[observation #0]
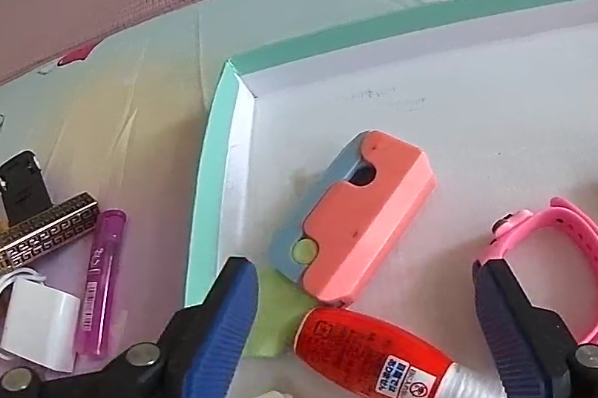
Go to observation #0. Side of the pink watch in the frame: right.
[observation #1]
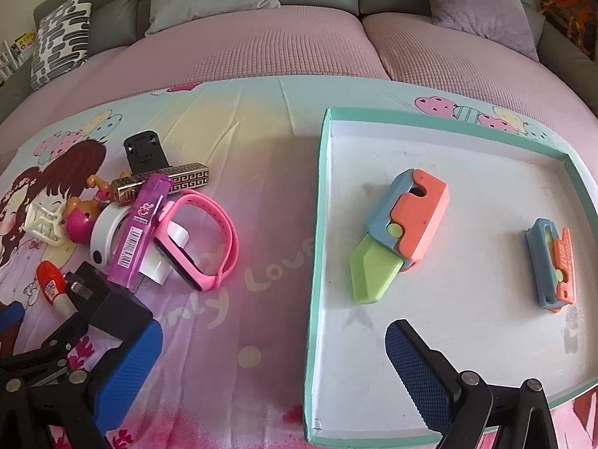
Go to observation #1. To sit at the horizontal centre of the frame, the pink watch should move right.
